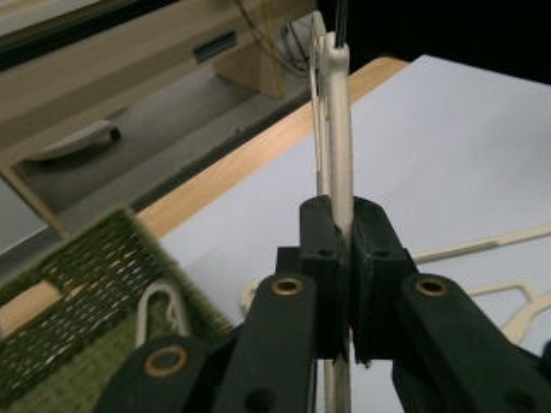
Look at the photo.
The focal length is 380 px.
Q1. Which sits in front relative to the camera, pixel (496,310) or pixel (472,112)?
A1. pixel (496,310)

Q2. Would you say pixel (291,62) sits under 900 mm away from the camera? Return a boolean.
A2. false

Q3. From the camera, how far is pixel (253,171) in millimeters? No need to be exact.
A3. 586 mm

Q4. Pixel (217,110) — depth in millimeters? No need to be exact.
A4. 1903 mm

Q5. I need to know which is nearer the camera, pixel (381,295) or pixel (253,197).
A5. pixel (381,295)

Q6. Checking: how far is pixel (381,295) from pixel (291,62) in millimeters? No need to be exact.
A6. 1962 mm

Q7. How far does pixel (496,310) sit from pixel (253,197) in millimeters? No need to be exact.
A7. 316 mm

